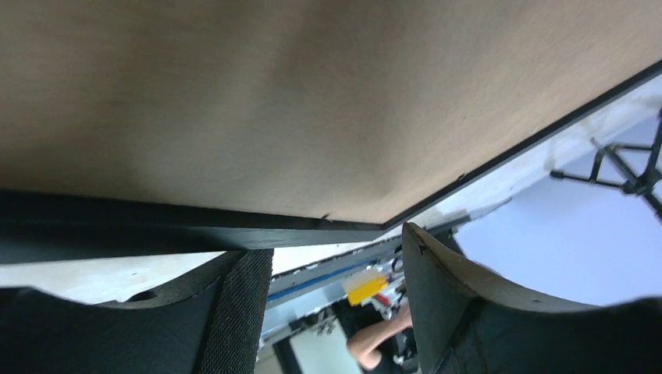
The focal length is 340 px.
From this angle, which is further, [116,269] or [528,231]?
[528,231]

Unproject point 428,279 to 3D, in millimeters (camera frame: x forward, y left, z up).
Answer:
(105, -29, -29)

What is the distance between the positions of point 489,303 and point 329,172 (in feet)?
0.199

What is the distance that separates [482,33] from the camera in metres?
0.078

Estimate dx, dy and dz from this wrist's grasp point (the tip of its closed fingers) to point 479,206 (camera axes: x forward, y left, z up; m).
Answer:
(0.380, -0.225, -0.011)

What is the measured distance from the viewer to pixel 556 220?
688 millimetres

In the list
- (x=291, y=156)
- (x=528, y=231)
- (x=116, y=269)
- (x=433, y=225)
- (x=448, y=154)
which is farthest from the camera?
(x=528, y=231)

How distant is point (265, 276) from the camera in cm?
13.3

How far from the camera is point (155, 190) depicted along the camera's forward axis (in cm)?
7.3

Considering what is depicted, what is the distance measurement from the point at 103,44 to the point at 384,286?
0.953 m

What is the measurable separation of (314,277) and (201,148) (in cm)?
29.8

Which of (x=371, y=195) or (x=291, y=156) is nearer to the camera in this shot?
(x=291, y=156)

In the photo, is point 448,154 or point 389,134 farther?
point 448,154

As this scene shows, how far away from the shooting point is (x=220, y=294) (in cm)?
8.2

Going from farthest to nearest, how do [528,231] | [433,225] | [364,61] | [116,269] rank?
1. [528,231]
2. [433,225]
3. [116,269]
4. [364,61]

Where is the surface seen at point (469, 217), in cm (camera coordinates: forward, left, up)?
(60.9, -24.1, -5.6)

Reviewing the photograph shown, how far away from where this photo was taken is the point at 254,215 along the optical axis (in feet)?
0.354

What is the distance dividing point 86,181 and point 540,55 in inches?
4.85

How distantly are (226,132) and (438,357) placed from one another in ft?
0.276

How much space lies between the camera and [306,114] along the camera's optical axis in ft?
0.243

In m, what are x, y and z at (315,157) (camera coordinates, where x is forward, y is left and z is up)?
(0.094, 0.006, 0.008)

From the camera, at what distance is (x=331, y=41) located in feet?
0.191

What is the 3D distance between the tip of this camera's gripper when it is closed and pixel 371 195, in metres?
0.024

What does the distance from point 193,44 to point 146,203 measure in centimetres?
4.4

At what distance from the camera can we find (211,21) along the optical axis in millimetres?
45

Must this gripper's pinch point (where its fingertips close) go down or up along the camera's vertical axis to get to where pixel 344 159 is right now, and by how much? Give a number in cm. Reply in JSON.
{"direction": "up", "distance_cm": 2.8}

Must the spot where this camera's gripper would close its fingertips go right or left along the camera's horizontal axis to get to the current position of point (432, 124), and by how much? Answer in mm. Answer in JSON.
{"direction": "right", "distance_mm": 32}
